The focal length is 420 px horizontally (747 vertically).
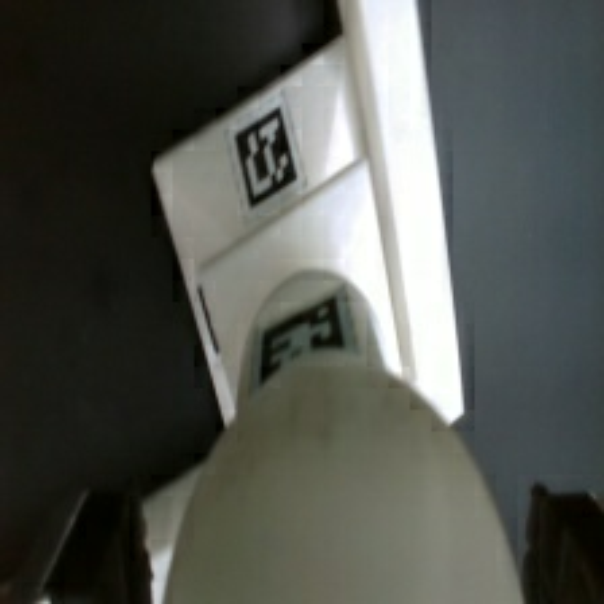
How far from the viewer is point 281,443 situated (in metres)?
0.06

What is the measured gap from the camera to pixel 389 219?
6.93 inches

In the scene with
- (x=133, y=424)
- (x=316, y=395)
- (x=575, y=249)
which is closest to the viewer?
(x=316, y=395)

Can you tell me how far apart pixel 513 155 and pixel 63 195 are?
20.5 cm

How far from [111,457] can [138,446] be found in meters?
0.01

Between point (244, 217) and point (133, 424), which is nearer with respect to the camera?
point (244, 217)

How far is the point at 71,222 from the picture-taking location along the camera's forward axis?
0.18m

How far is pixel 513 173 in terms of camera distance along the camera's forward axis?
21.3cm

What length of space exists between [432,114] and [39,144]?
168mm

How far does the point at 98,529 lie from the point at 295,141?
0.383ft

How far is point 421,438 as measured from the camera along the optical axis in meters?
0.06

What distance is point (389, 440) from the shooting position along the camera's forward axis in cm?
6.1

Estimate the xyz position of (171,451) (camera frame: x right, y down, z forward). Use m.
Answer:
(-0.065, 0.042, 0.207)

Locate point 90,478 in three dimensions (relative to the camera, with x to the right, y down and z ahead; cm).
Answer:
(-10.2, 4.8, 20.2)

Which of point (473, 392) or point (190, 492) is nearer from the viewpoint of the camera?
point (190, 492)

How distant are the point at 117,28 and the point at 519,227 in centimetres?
19.4

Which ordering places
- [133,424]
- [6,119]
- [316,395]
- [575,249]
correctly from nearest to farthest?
[316,395], [6,119], [133,424], [575,249]

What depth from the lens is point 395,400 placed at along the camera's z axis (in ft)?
0.22

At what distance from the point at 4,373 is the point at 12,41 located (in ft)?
0.26

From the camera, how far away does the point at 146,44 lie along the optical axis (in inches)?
6.70

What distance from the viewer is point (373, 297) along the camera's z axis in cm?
14.0

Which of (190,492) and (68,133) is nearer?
(68,133)

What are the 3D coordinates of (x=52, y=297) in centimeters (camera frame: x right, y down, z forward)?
(-10.8, 0.0, 18.2)
